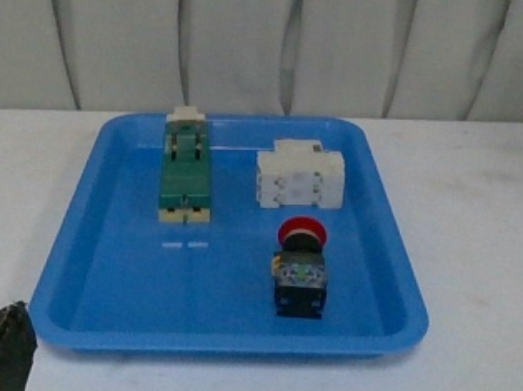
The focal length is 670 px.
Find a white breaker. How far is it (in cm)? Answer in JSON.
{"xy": [300, 172], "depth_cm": 58.1}
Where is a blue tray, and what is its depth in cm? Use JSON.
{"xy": [129, 283], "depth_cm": 50.6}
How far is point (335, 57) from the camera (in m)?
0.702
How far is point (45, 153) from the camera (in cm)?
67.4
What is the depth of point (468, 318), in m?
0.481
